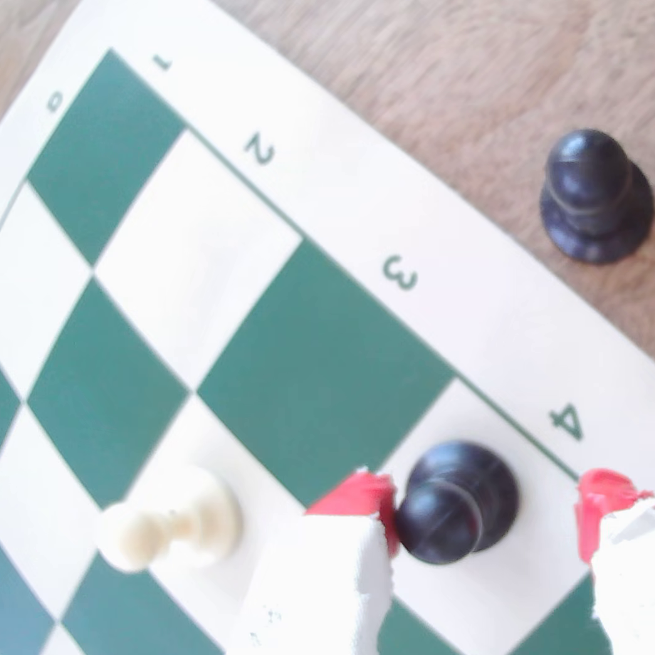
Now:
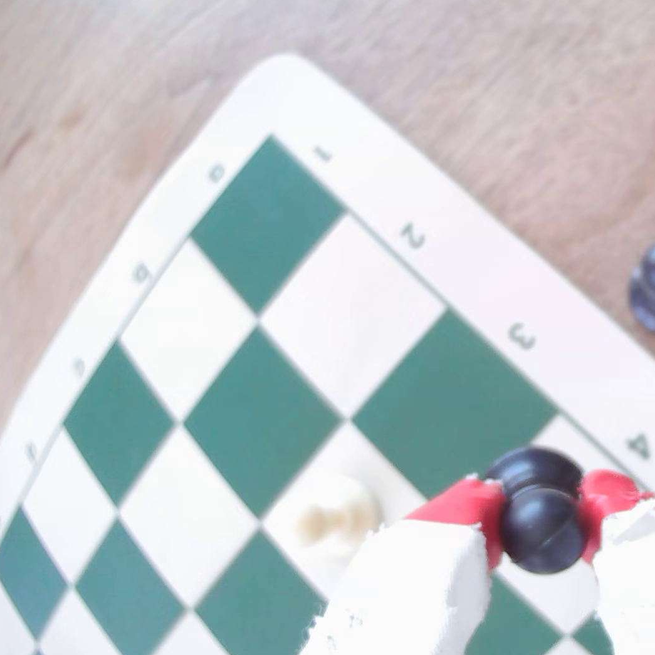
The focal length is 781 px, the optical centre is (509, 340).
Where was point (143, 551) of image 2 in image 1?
[7, 552]
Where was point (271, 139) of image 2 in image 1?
[109, 54]
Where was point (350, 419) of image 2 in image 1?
[195, 391]
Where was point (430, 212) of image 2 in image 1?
[280, 116]
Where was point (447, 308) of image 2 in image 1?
[304, 240]
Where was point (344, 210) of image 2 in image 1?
[183, 126]
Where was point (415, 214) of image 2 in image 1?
[263, 122]
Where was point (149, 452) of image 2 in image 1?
[1, 438]
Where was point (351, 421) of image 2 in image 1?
[197, 394]
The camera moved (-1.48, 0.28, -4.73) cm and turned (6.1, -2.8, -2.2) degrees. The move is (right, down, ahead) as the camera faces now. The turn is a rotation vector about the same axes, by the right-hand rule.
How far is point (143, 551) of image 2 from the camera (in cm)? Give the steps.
In image 1: (7, 552)
Lens distortion: too large to triangulate
Estimated depth ~ 19.1 cm
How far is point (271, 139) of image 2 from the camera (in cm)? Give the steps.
In image 1: (109, 54)
Lens distortion: too large to triangulate
Estimated depth ~ 19.8 cm
